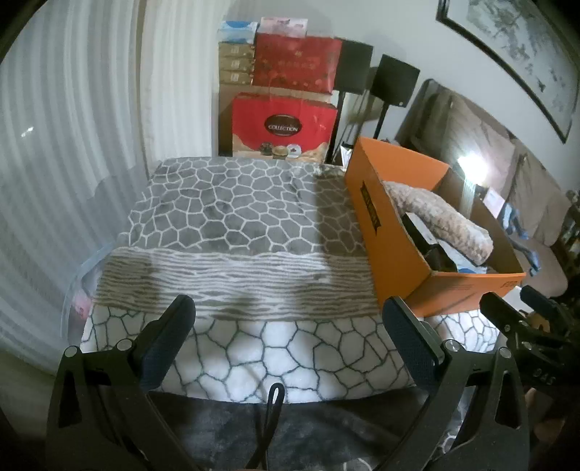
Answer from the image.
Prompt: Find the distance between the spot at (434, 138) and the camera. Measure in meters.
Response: 0.862

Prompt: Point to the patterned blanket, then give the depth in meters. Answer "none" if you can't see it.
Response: (246, 217), 0.318 m

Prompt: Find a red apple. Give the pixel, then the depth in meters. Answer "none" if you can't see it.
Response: none

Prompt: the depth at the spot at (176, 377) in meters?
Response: 0.158

